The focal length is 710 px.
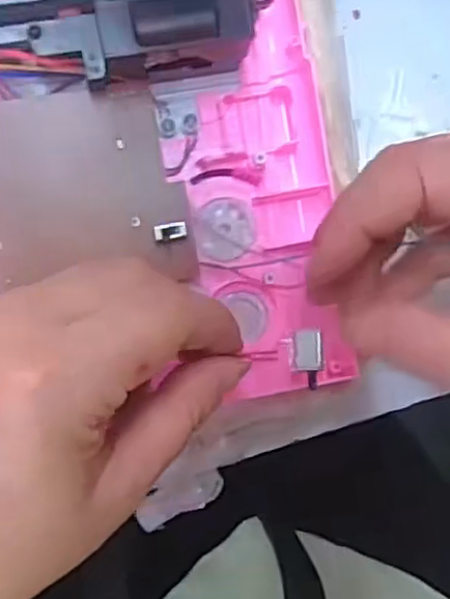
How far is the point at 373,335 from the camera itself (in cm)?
20.9

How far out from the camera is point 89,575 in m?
0.340

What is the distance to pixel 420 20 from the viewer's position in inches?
12.26

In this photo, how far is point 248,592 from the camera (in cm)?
35.1

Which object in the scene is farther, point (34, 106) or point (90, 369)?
point (34, 106)

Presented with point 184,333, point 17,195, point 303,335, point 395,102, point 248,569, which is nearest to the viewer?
point 184,333

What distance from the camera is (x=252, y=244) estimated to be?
274 millimetres

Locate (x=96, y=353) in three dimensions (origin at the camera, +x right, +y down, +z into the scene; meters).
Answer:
(-0.032, 0.014, 0.179)

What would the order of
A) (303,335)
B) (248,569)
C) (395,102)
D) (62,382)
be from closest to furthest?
(62,382) < (303,335) < (395,102) < (248,569)

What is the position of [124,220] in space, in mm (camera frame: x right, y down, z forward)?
(-37, -29, 263)

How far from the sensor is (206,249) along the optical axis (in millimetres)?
271

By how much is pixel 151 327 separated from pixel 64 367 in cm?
2.6

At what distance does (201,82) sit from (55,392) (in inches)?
5.77

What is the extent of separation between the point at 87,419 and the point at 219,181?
0.125 m

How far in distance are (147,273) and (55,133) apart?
0.283ft

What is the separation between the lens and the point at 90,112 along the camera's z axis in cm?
26.0

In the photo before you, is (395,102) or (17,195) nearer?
(17,195)

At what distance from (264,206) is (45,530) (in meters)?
0.146

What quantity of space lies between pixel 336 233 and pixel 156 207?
0.276 feet

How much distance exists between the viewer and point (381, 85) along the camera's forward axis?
12.18 inches

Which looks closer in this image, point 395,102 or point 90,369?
point 90,369

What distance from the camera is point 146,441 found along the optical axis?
8.12 inches

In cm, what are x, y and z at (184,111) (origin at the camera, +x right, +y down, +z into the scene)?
(-1.6, -7.1, 27.0)
